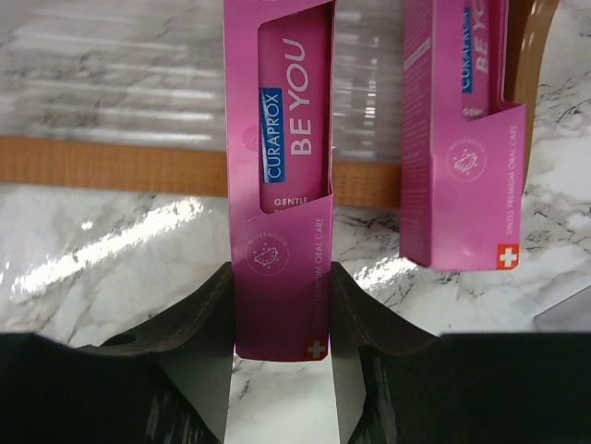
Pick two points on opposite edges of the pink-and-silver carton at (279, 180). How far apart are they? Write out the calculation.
Actual size: about 3.6 cm
Edge pixels: (228, 180), (330, 180)
Apparent size = 330 - 228 = 102 px
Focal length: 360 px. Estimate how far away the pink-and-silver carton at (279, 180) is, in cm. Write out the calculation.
Distance = focal length * actual size / apparent size = 360 * 3.6 / 102 = 12.7 cm
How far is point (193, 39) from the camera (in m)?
0.173
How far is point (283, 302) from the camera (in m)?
0.130
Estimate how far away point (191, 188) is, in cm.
15.9
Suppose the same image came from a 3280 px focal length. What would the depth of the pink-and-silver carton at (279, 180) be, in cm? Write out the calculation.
Distance = focal length * actual size / apparent size = 3280 * 3.6 / 102 = 115.8 cm
